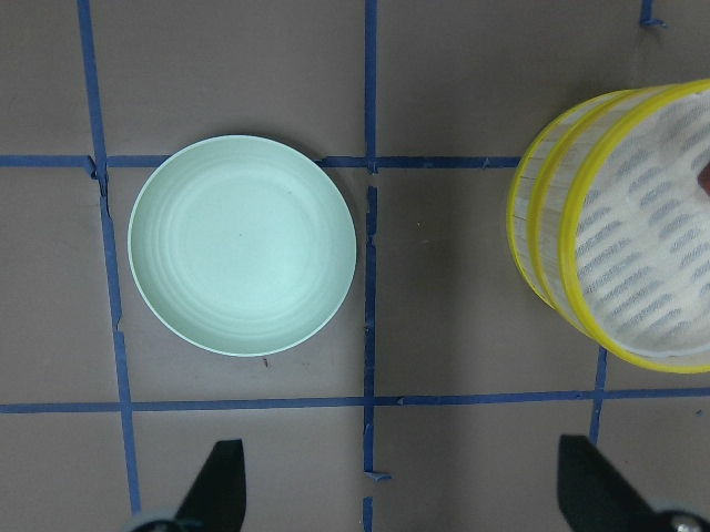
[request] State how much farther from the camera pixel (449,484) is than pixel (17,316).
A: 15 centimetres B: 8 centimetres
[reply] B
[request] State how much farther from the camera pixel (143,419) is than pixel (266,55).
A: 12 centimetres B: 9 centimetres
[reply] B
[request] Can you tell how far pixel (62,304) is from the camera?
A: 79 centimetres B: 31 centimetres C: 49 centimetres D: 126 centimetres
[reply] C
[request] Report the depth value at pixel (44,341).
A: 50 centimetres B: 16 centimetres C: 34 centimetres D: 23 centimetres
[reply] A
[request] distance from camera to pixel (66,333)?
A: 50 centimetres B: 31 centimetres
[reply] A
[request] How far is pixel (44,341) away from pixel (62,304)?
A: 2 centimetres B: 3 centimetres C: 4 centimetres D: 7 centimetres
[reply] C
